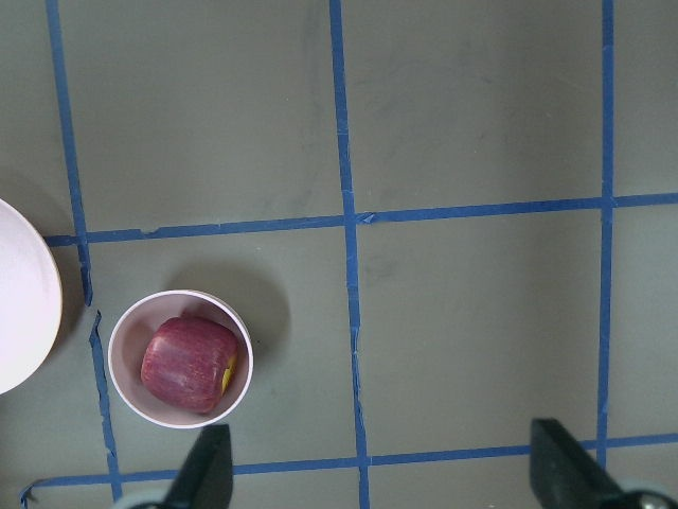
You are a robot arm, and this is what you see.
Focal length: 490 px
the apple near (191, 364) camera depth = 39.0 cm
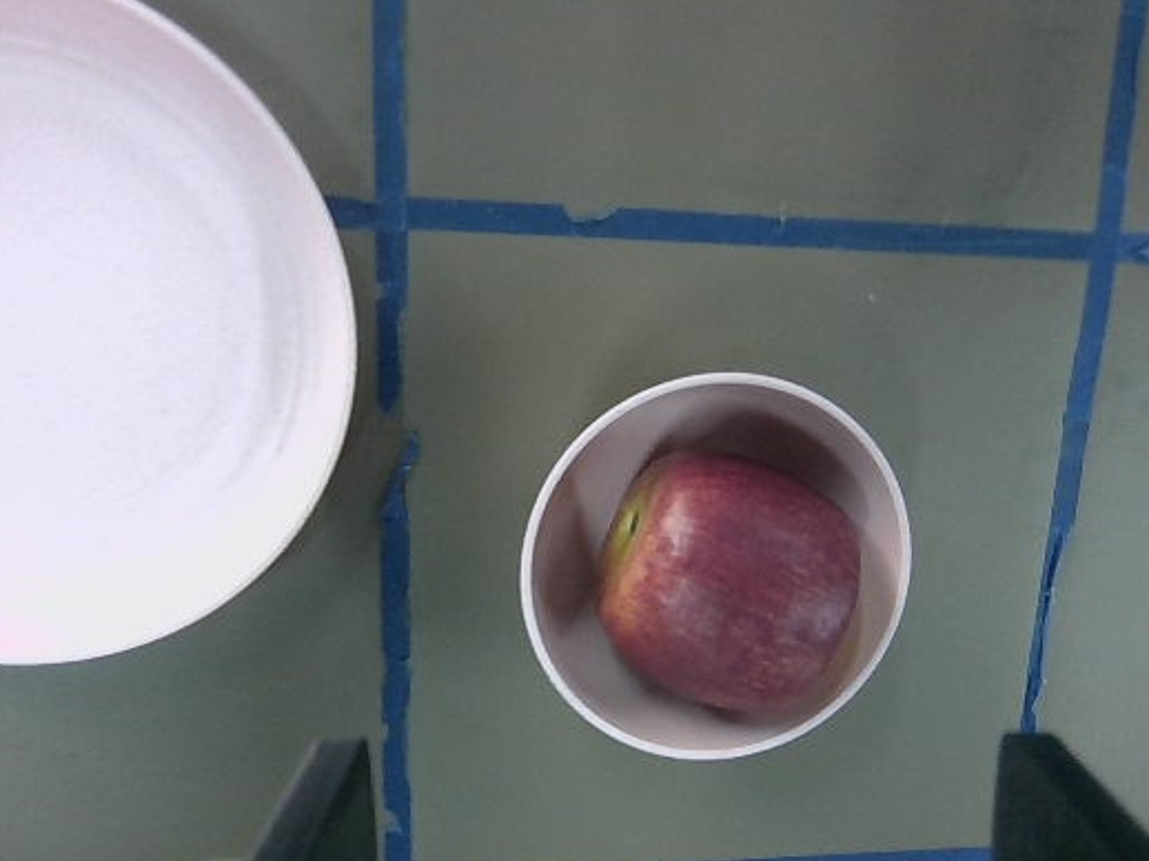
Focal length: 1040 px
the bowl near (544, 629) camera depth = 31.0 cm
